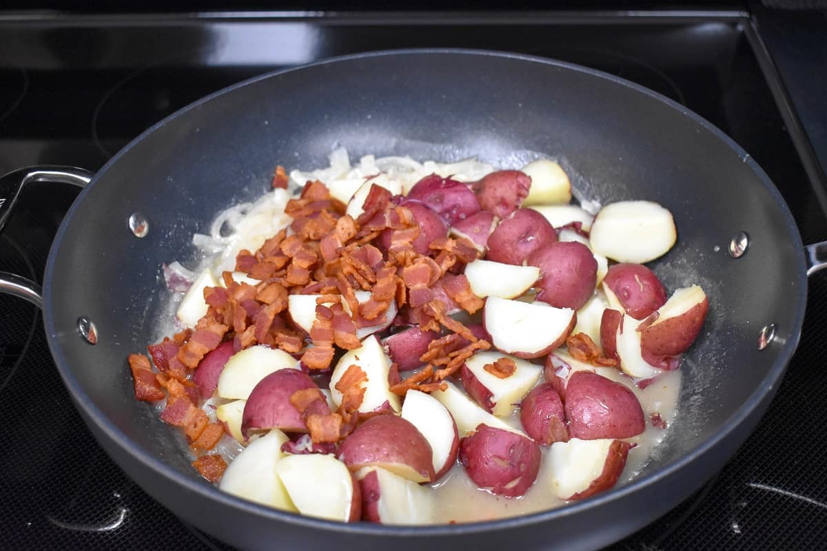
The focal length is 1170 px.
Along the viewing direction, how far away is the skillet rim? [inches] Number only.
17.9
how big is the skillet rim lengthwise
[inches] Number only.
12.4
